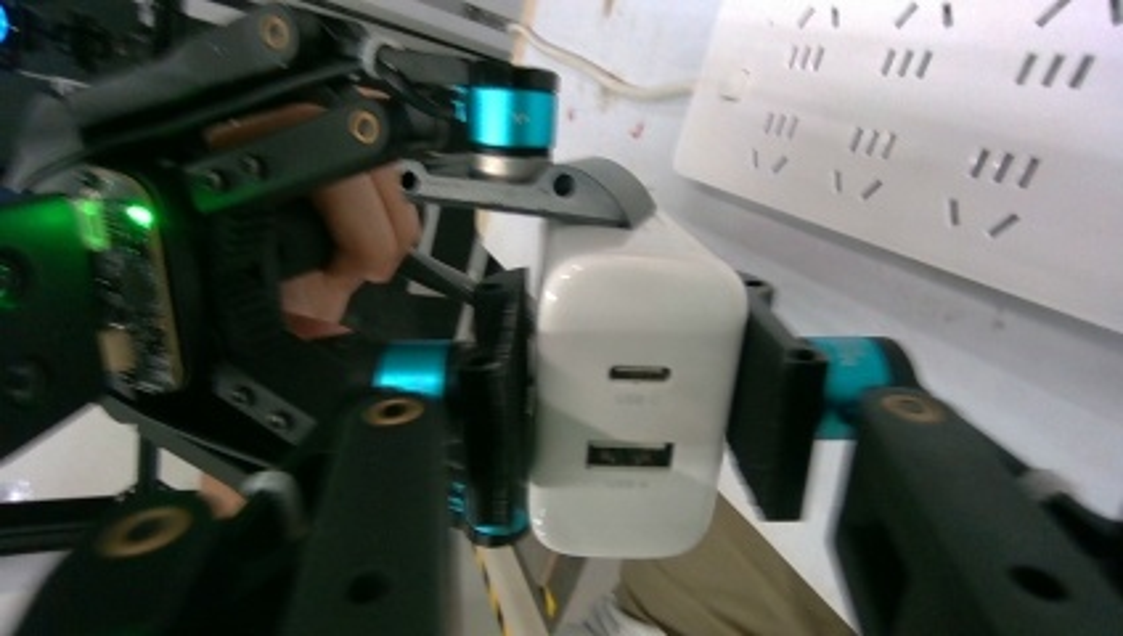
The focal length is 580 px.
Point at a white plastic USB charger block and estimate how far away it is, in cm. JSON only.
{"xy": [642, 298], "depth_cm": 8.4}
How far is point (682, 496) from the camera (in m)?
0.096
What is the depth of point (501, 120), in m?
0.091
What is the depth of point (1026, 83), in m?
0.151
